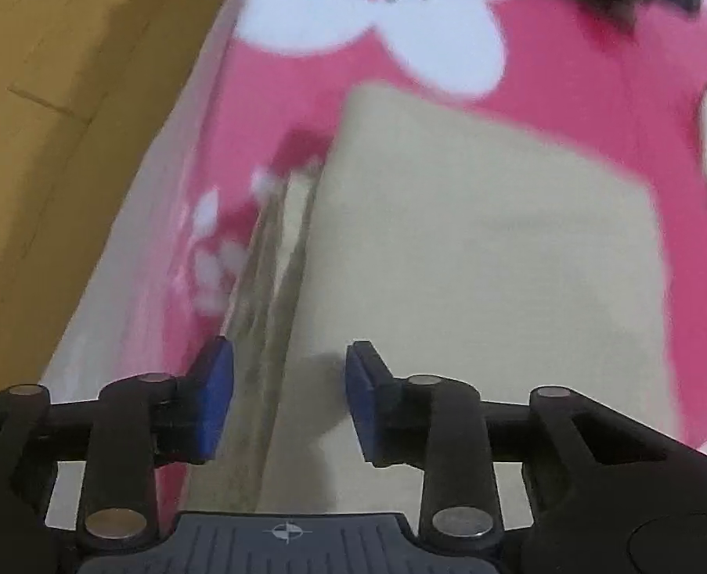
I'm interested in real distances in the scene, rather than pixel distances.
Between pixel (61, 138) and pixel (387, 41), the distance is 54.5 cm.
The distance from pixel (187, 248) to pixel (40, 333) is 47.7 cm.
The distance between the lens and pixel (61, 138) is 67.9 cm.
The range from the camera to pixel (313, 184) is 22.3 cm.
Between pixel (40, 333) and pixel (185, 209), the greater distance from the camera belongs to pixel (40, 333).
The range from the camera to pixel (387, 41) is 31.3 cm.
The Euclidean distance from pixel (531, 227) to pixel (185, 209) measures 15.2 cm.
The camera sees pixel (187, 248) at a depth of 24.9 cm.
